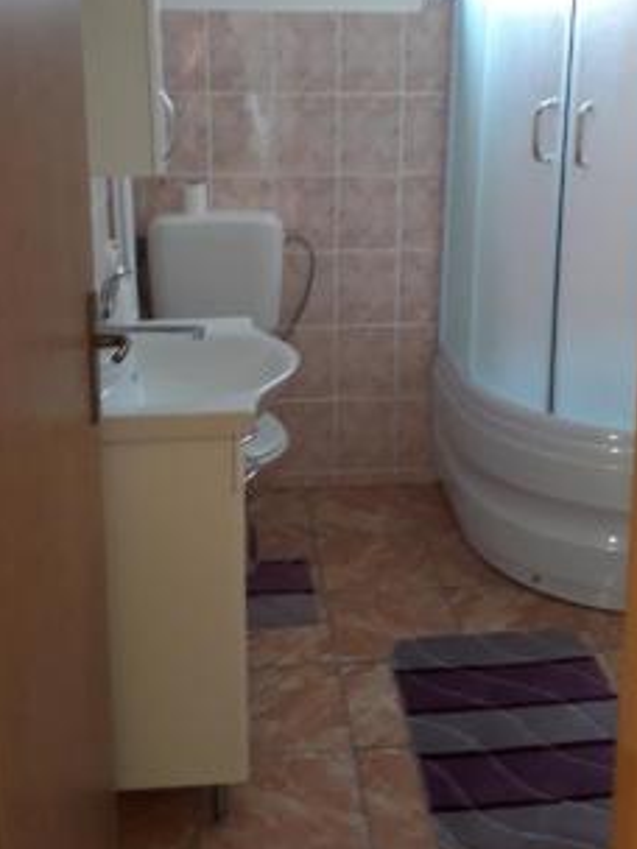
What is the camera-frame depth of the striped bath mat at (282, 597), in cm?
292.0
